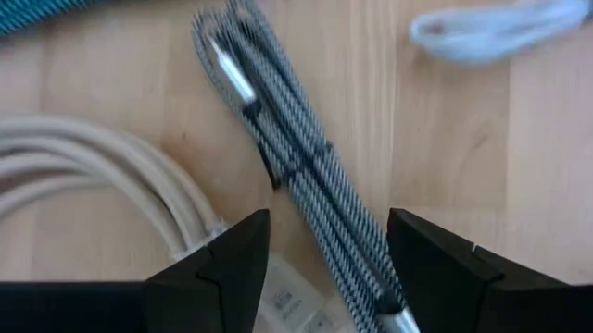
Left or right of the gripper: the beige coil at column 102, row 176?
A. right
B. left
Answer:
B
How far away does the beige coil at column 102, row 176 sit from the point where this was shot?
A. 5.0 cm
B. 2.3 cm
C. 22.7 cm
D. 10.6 cm
Answer:
D
